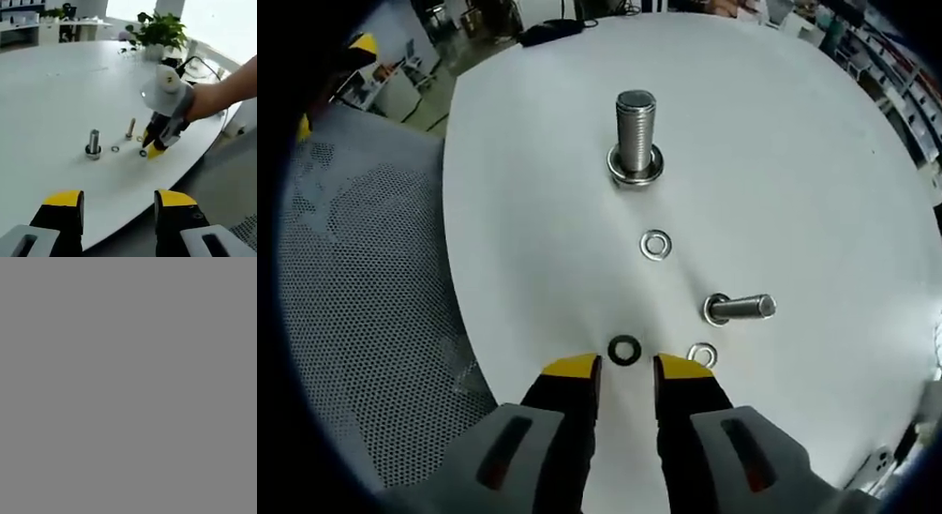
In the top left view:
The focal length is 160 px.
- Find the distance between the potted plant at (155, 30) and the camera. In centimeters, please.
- Approximately 89.6 cm.
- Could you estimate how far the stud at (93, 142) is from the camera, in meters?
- Looks like 0.317 m.
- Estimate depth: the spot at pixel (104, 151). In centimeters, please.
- Maybe 36.4 cm.
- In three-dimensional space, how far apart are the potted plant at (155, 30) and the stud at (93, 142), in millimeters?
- Around 913 mm, point to point.
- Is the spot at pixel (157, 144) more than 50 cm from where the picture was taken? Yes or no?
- no
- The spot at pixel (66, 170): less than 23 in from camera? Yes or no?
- yes
